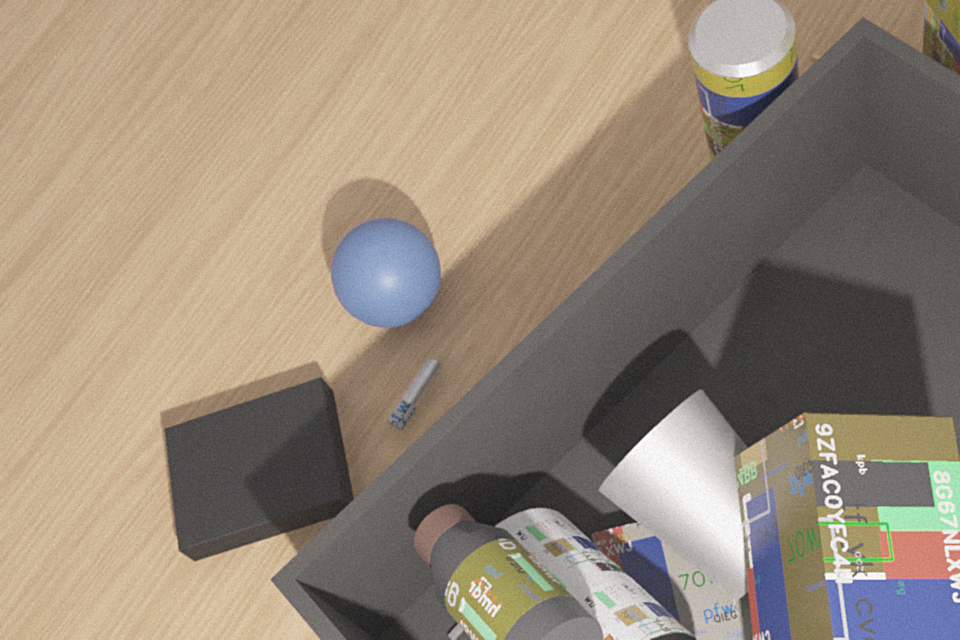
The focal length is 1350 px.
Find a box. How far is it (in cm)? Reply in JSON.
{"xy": [257, 470], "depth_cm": 76.1}
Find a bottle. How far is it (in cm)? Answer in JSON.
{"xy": [497, 583], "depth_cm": 58.1}
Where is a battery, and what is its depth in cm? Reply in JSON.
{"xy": [415, 394], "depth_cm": 77.2}
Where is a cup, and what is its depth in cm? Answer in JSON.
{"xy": [688, 490], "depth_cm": 62.4}
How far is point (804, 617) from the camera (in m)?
0.55
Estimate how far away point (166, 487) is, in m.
0.80
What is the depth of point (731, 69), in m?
0.67
